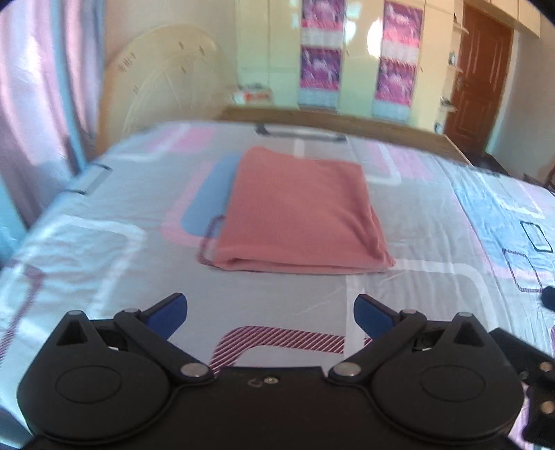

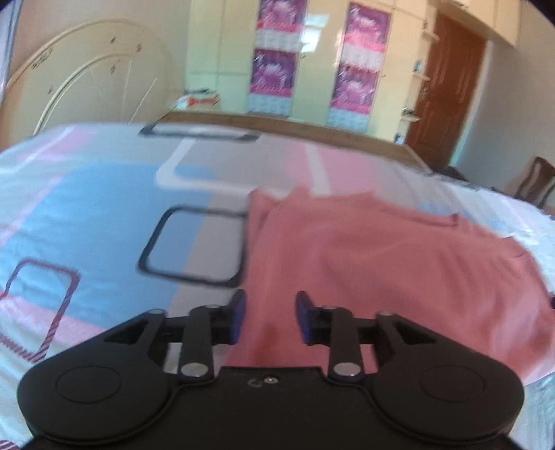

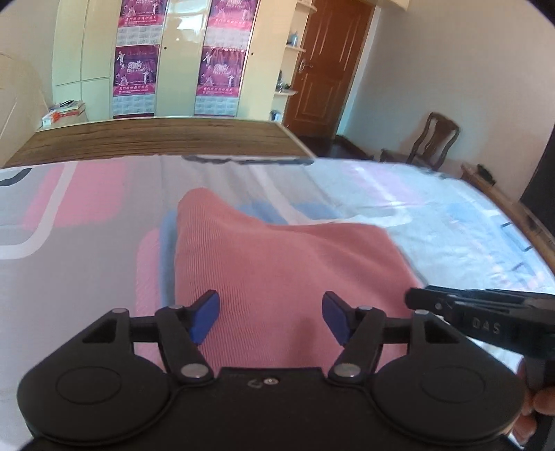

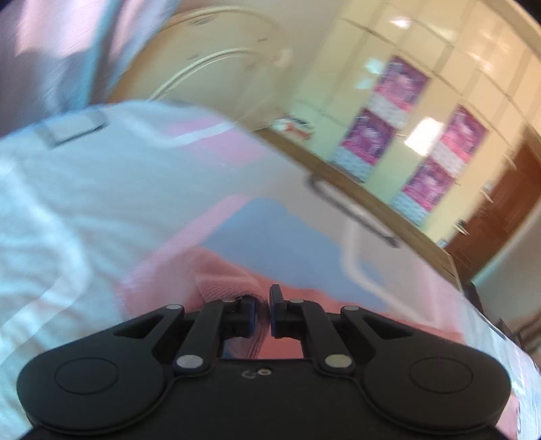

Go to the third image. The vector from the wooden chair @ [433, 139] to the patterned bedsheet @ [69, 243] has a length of 2659 mm.
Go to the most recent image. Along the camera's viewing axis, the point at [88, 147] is 246 mm out.
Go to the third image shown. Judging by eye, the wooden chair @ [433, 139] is 1990 mm from the camera.
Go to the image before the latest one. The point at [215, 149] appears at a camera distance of 1314 mm.
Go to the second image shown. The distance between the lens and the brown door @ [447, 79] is 2161 mm.
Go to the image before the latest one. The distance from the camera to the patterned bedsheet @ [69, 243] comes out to 221 mm.
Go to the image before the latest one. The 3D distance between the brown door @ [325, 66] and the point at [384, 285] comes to 3192 mm.
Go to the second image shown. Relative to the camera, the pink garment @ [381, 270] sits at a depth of 233 mm.
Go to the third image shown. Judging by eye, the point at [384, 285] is 216 mm from the camera.
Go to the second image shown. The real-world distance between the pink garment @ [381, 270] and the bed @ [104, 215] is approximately 314 mm.
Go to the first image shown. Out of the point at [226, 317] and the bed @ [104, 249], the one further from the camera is the bed @ [104, 249].
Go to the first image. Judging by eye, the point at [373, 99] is 2207 mm from the camera.
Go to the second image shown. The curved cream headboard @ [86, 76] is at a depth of 746 mm.
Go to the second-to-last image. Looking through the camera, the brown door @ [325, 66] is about 2598 mm away.
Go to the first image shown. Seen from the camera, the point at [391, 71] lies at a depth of 1969 mm.
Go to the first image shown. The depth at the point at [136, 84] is 883 mm.
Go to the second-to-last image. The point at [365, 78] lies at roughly 2721 mm from the camera.
